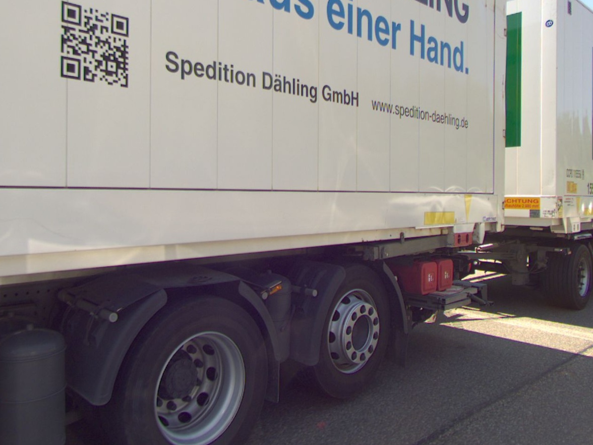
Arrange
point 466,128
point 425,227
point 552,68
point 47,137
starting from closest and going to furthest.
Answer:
point 47,137 → point 425,227 → point 466,128 → point 552,68

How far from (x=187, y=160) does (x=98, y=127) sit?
1.62 feet

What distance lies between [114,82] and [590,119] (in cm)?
689

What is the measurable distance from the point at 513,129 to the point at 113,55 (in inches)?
172

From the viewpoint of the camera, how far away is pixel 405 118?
3.93m

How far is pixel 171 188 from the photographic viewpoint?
8.00ft

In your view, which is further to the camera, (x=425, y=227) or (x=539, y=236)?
(x=539, y=236)

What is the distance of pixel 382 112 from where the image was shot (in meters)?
3.71

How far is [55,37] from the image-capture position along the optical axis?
6.52 ft

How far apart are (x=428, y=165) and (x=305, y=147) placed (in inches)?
57.2

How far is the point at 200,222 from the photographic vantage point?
8.51 ft

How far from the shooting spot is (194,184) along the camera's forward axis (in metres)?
2.53

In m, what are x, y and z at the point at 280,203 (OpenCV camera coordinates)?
(-0.10, -0.11, 2.98)

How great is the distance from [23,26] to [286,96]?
1.53m

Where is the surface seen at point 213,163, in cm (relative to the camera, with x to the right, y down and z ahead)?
(-44, -30, 263)

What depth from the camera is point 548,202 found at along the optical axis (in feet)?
21.5

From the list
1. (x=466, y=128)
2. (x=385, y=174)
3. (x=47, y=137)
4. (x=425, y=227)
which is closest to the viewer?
(x=47, y=137)

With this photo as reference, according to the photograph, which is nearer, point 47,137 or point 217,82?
point 47,137

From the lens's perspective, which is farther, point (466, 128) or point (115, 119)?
point (466, 128)

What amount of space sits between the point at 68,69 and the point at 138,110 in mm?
356

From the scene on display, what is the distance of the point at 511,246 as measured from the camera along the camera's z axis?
7418 millimetres

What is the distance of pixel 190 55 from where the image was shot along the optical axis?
98.0 inches

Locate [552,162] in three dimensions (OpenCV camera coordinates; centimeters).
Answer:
(313, -72, 651)
